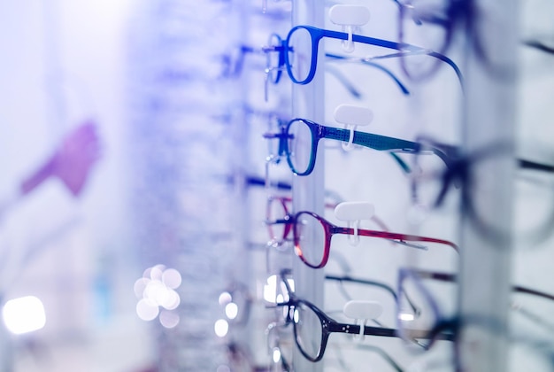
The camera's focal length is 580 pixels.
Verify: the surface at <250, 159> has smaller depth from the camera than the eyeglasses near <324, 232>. no
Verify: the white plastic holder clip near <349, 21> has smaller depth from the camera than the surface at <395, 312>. yes
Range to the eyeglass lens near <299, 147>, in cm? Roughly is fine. 43 centimetres
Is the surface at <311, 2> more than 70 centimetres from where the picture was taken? no
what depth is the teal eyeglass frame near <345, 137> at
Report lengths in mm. 409 millimetres
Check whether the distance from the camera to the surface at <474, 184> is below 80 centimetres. yes
